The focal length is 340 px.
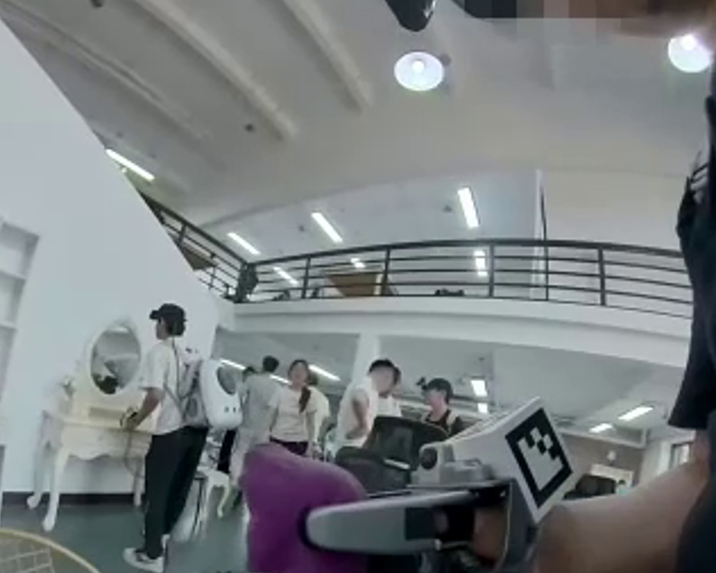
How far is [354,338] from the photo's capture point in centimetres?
490.5

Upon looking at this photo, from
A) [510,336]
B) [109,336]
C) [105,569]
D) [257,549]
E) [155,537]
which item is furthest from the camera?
[510,336]

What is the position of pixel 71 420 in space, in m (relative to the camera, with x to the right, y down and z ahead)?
(-1.672, 0.713, 1.440)

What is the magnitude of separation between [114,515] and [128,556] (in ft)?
2.103

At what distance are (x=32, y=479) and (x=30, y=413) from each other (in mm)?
505

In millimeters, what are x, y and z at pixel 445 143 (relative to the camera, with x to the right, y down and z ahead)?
(1276, -2014, 5261)

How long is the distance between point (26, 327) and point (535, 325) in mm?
4617

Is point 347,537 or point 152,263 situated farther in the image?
point 152,263

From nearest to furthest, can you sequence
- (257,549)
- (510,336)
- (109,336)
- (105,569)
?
(257,549) → (105,569) → (109,336) → (510,336)

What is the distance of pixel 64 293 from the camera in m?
1.845

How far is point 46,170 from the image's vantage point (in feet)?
5.972

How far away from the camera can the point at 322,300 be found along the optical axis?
490.4 centimetres

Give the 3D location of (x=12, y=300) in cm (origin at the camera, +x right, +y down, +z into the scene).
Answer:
(-209.8, -9.5, 148.0)

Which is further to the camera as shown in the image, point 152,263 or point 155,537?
point 152,263

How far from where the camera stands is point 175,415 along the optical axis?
1718mm

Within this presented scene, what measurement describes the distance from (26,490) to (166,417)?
4.146 feet

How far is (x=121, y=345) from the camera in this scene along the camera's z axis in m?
2.254

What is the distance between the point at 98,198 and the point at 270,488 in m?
2.876

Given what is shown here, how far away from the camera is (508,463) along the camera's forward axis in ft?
0.718

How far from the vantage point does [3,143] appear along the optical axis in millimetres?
1536

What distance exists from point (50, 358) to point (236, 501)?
7.548 feet

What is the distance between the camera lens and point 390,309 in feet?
14.813

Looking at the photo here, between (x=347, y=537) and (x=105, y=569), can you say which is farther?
(x=105, y=569)
